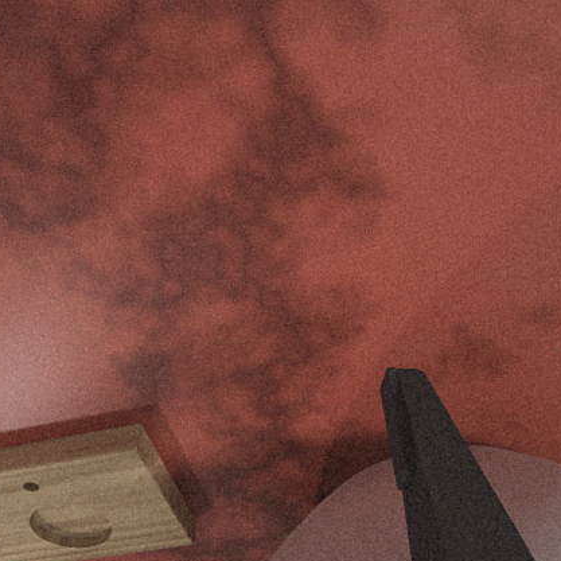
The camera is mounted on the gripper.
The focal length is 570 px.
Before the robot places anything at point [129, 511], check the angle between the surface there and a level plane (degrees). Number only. 0
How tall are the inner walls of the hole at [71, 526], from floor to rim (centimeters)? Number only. 0.4
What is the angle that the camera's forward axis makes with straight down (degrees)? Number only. 36
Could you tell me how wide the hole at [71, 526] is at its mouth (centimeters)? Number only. 2.9
